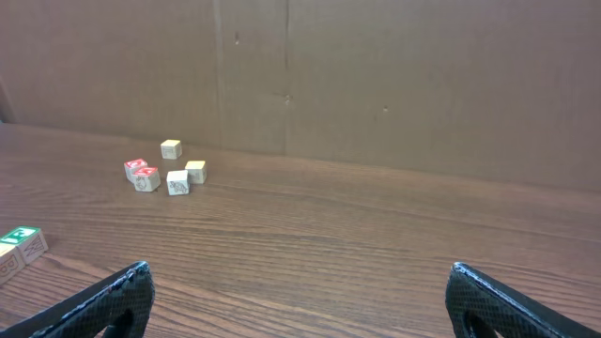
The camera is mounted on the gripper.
(1) How much more forward travel do the fingers need to be level with the whitish block at column 178, row 184 (millimetres)?
Solution: Approximately 356 mm.
(2) Give the horizontal offset in the image from the fingertips to the whitish block at column 178, row 184. I need it in millimetres.
Solution: Left by 192 mm.
(3) hmm, the green block at column 22, row 233... left of my hand or right?
Solution: Left.
(4) Give the along-axis distance from the fingertip plane to the green block at column 22, row 233. I need it in millimetres.
Solution: Approximately 212 mm.
